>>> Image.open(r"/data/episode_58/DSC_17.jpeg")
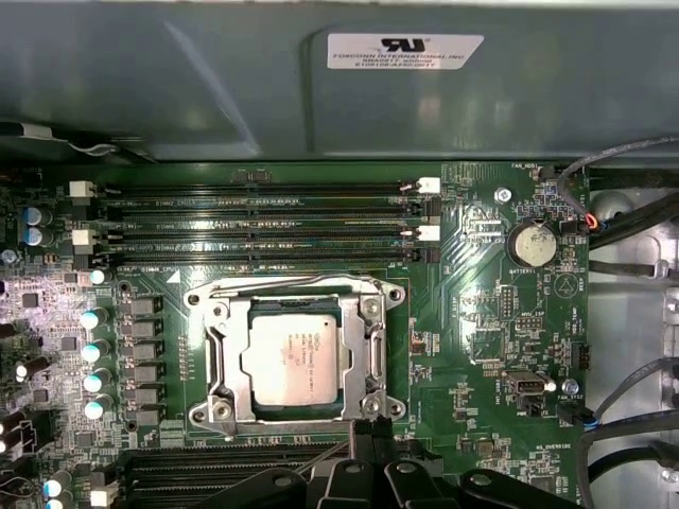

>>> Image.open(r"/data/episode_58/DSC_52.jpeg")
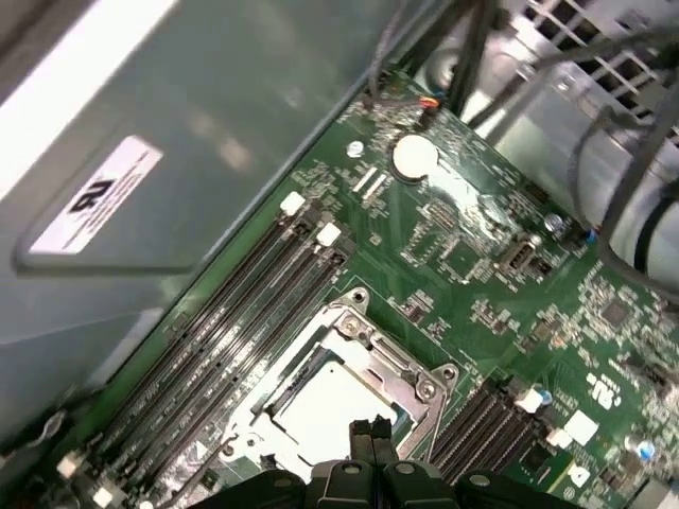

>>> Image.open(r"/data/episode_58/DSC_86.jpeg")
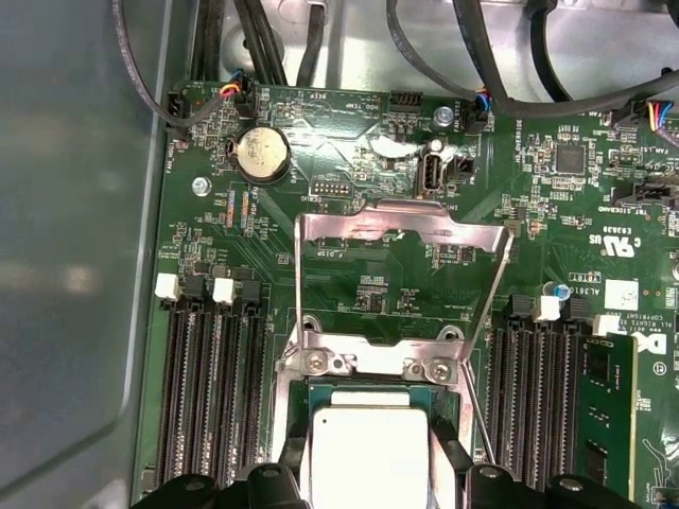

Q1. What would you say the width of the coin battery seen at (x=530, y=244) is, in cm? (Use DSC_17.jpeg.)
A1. about 2.3 centimeters

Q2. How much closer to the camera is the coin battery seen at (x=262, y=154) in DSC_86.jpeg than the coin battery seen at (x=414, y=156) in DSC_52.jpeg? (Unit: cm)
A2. 3.1 centimeters

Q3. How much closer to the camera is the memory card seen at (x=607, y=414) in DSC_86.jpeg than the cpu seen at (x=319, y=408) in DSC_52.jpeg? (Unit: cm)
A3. 4.9 centimeters

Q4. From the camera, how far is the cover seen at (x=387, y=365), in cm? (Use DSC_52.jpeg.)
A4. about 19.2 centimeters

